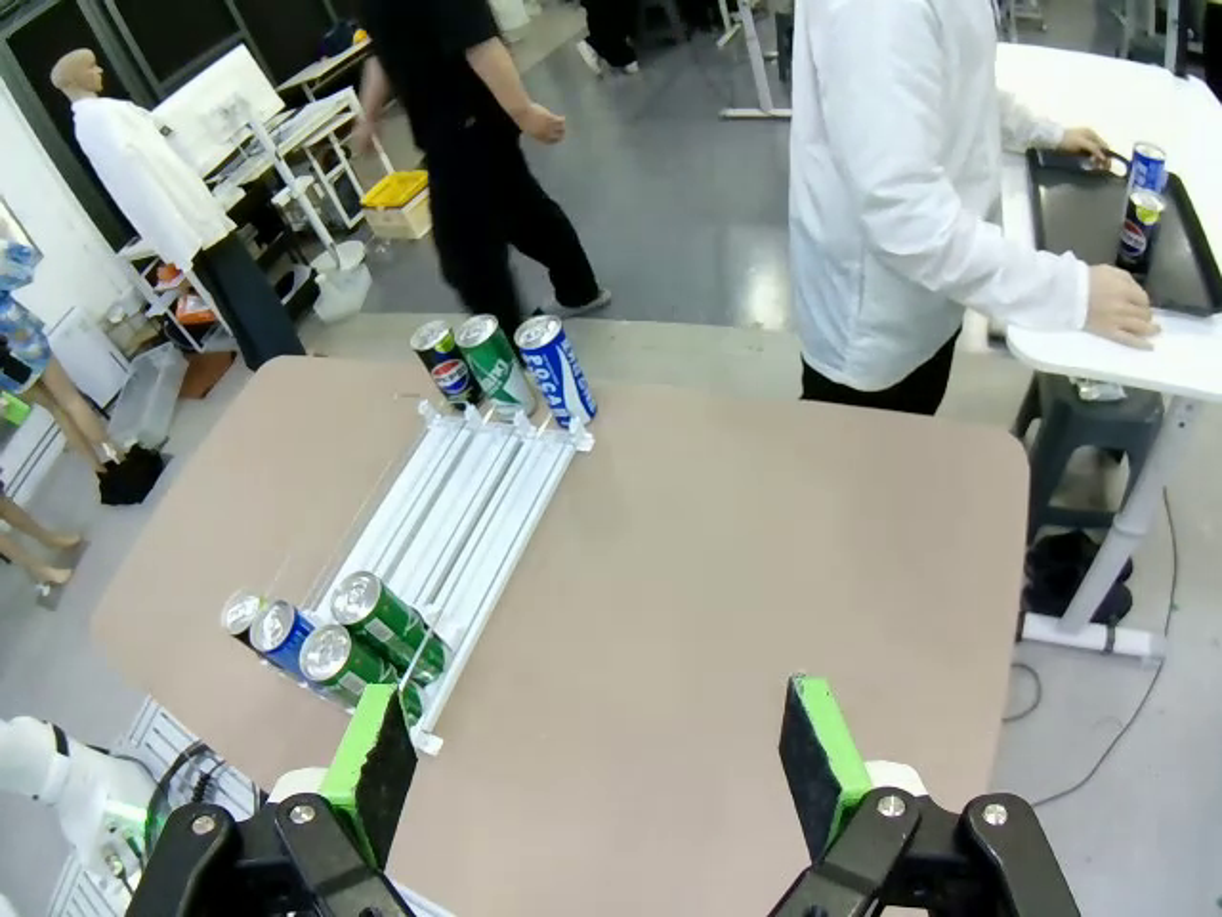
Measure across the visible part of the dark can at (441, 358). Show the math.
Actual size ≈ 10.8 cm
Opposite edges: (424, 324), (463, 403)
Size in the image = sqrt((463 - 424)^2 + (403 - 324)^2) = 88 px
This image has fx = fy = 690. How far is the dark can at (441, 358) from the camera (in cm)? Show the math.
Distance from the camera = focal length * actual size / size in the image = 690 * 10.8 / 88 = 84.7 cm
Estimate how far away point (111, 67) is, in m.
2.934
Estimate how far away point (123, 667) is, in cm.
77.9
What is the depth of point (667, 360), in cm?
217.8
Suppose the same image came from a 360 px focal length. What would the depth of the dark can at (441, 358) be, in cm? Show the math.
Distance from the camera = focal length * actual size / size in the image = 360 * 10.8 / 88 = 44.2 cm
